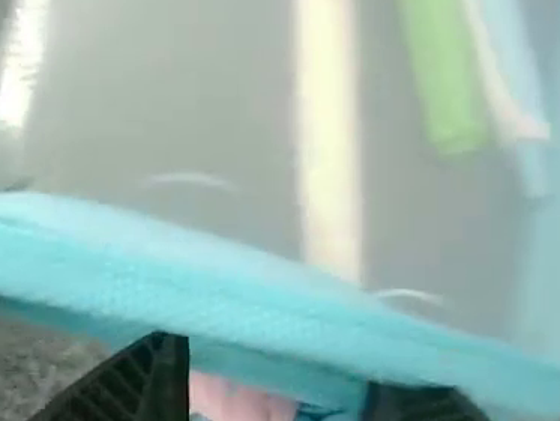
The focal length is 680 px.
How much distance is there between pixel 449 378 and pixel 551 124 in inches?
4.04

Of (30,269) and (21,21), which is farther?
(21,21)

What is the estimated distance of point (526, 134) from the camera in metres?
0.193

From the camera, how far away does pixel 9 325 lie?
199 millimetres

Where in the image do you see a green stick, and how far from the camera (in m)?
(440, 53), 0.201 m

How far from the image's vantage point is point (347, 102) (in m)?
0.199

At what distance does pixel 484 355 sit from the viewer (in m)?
0.119

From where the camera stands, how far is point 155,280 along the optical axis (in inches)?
4.72

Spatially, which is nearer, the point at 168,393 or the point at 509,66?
the point at 168,393

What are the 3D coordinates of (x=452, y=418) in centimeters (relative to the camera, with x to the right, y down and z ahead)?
(2.7, 3.3, 10.7)

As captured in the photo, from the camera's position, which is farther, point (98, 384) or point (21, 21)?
point (21, 21)

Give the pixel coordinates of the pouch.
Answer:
(192, 106)

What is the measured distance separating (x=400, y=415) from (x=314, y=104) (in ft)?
0.362

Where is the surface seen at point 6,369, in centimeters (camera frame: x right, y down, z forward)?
(-8.2, 4.8, 19.9)

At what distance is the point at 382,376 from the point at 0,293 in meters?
0.069

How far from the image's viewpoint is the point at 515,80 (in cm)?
19.6

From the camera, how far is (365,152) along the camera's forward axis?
197 mm

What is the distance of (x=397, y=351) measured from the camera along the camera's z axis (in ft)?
0.379

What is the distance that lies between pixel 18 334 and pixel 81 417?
10.8 centimetres
